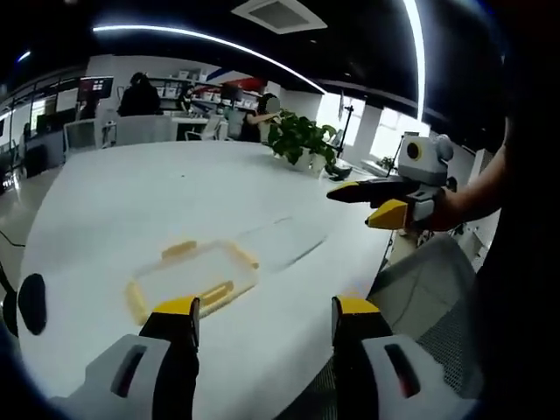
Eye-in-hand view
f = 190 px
Operator: Check whether the distance from the camera to pixel 379,133 is below 800 centimeters.
Robot: Yes.
Operator: Which is further off, the white table at pixel 157,192 or the potted plant at pixel 302,139?
Robot: potted plant
Operator: Distance, the potted plant at pixel 302,139 to the white table at pixel 157,192 in cm?
Robot: 65.2
